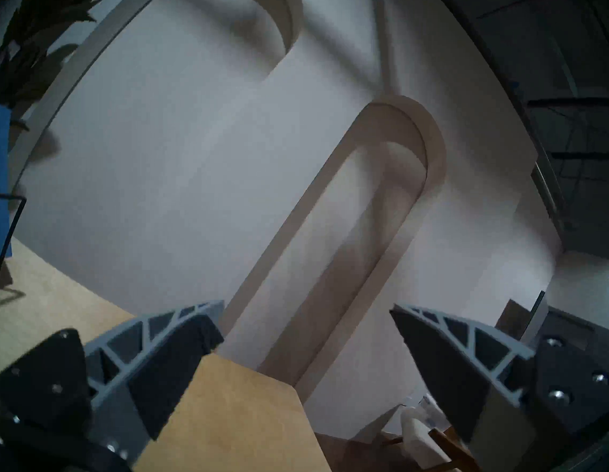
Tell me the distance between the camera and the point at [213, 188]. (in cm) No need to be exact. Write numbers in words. One hundred twenty-three centimetres
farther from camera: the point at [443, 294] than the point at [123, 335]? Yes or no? Yes
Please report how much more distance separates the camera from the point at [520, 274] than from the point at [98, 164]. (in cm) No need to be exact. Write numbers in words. One hundred forty-two centimetres
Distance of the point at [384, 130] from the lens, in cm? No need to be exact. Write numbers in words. One hundred sixty-nine centimetres
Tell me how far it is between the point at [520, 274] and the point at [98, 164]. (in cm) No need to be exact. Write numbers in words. Three hundred eighty-five centimetres
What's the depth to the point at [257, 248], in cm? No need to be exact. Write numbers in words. One hundred thirty-four centimetres
